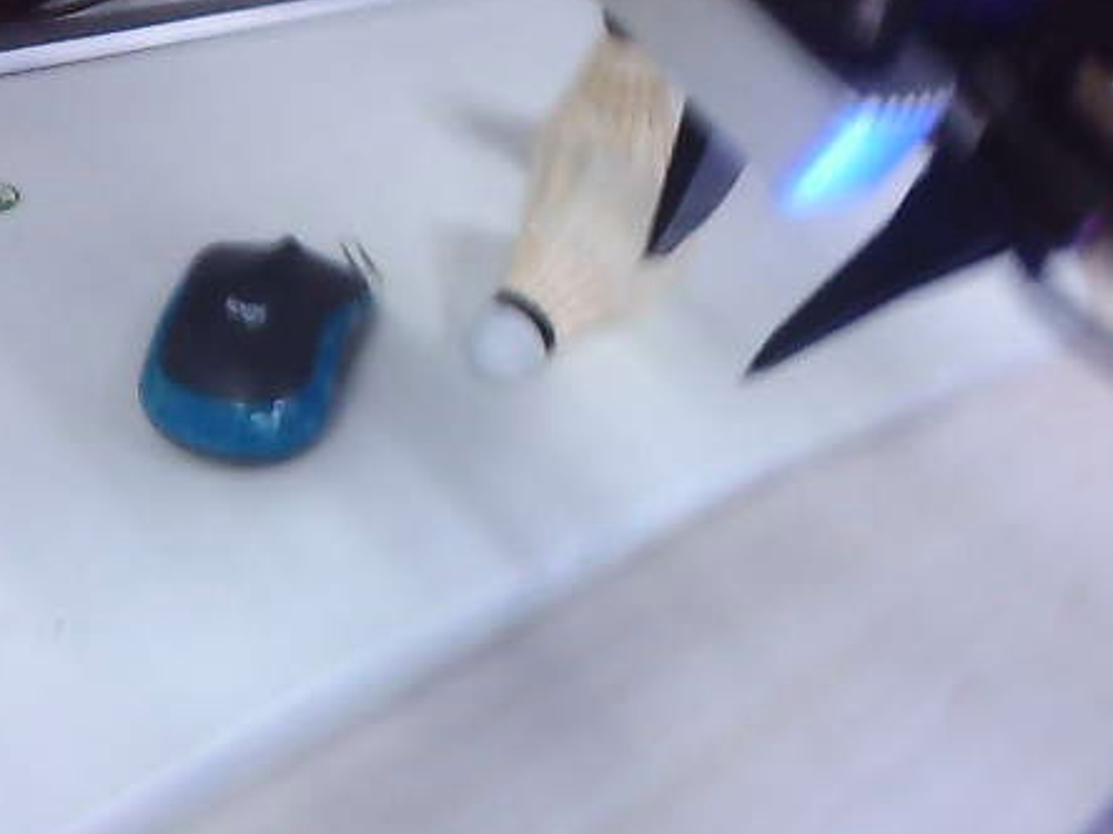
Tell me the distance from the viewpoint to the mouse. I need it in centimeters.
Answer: Estimated at 33.0 cm.
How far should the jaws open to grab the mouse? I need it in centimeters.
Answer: Around 5.5 cm, I'd say.
